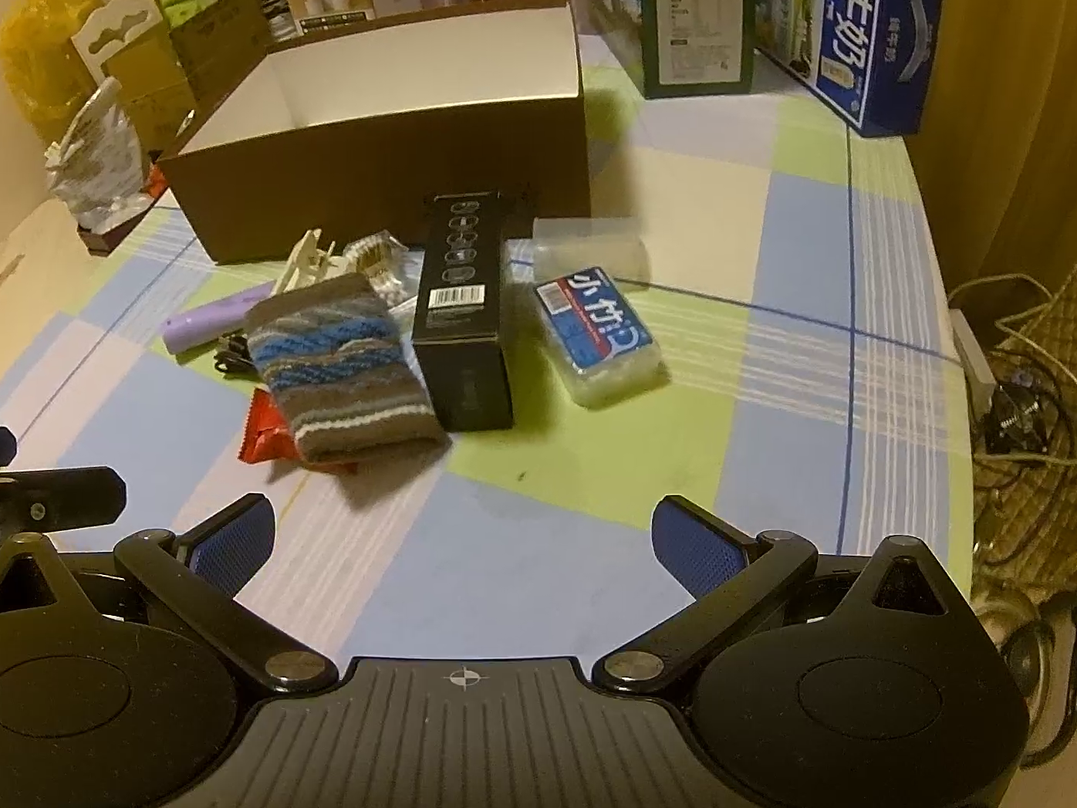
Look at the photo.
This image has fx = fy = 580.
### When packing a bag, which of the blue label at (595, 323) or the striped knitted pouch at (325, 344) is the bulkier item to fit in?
The striped knitted pouch

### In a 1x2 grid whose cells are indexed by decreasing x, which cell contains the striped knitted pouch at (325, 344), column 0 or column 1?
Column 1

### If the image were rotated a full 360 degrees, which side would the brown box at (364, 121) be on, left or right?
Left

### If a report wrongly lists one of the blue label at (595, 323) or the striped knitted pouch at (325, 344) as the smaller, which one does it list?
The striped knitted pouch

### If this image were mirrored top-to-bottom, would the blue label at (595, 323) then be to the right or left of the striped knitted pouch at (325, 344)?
Right

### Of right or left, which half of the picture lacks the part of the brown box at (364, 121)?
Right

